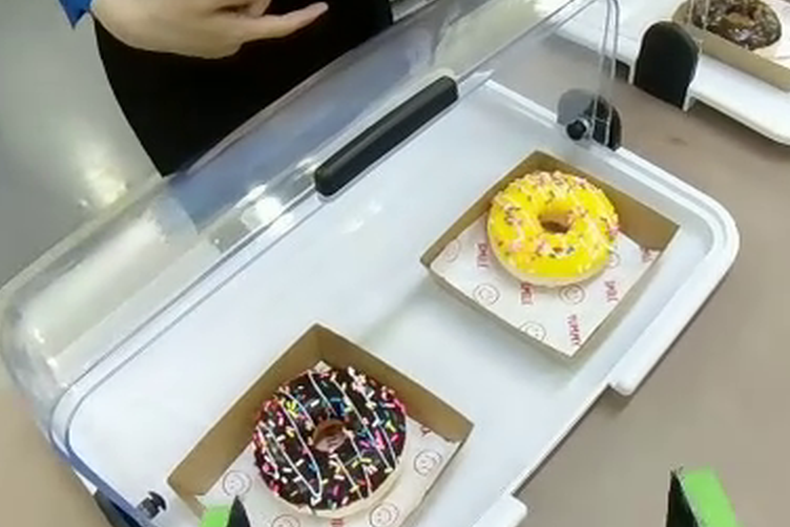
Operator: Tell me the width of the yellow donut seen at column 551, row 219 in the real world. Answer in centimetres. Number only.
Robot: 9.3
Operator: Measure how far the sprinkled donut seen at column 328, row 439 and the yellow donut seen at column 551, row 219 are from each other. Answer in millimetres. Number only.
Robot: 233
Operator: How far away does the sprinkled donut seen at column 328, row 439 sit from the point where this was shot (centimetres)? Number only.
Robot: 43.6
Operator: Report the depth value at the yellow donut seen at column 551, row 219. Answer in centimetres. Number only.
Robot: 55.3
